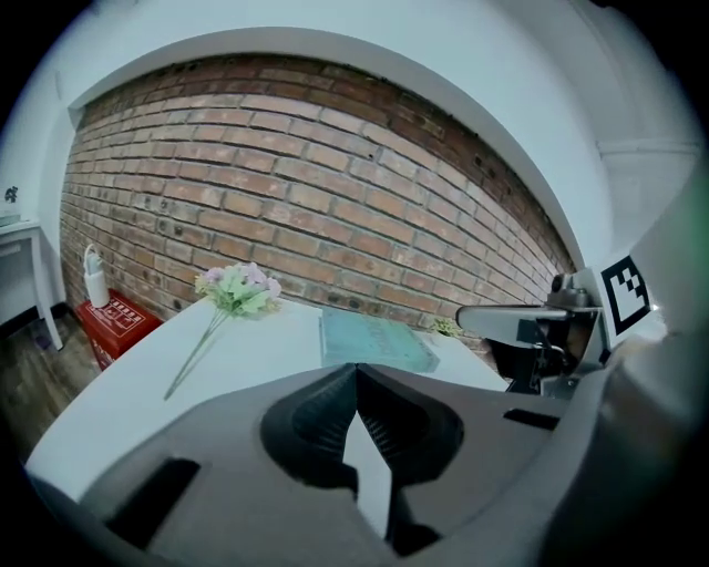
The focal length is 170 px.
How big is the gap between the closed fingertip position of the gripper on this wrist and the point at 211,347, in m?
0.244

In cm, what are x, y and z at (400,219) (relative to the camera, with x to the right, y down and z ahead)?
(12.5, -17.3, 43.5)

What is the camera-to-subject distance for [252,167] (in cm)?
33.6

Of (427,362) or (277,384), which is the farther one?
(427,362)

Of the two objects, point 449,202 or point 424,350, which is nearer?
point 424,350

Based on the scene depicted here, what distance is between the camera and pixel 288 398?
5.9 cm

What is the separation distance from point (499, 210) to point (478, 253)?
0.194 m

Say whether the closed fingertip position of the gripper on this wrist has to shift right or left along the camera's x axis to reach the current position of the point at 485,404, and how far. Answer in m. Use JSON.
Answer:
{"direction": "right", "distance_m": 0.040}

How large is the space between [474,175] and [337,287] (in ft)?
1.910

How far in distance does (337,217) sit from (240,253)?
0.893 feet

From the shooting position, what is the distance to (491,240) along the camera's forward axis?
0.504 m

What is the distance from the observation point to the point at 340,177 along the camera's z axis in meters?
0.382

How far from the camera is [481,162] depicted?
0.418 metres

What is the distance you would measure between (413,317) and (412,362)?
24.4 cm

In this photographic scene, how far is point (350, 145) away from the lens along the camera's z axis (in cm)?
36.1

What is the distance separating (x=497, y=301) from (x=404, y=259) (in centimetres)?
50.8

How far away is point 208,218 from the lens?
0.348 meters

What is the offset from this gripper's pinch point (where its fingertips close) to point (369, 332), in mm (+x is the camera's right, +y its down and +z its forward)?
(24, 55, 242)

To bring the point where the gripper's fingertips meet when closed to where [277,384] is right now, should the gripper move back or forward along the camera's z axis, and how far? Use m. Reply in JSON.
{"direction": "back", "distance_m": 0.039}

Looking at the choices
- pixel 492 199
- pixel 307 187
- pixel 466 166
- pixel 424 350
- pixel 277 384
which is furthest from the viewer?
pixel 492 199

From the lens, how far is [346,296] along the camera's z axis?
46.9 cm

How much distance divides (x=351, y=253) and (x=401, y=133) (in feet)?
1.229

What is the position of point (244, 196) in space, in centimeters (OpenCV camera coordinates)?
(-28.2, -22.0, 35.3)

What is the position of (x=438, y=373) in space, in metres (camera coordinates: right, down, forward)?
(0.186, 0.204, 0.323)

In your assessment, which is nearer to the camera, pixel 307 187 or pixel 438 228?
pixel 307 187

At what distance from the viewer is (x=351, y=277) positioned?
457mm

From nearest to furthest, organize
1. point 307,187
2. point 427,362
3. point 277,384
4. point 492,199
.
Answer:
1. point 277,384
2. point 427,362
3. point 307,187
4. point 492,199
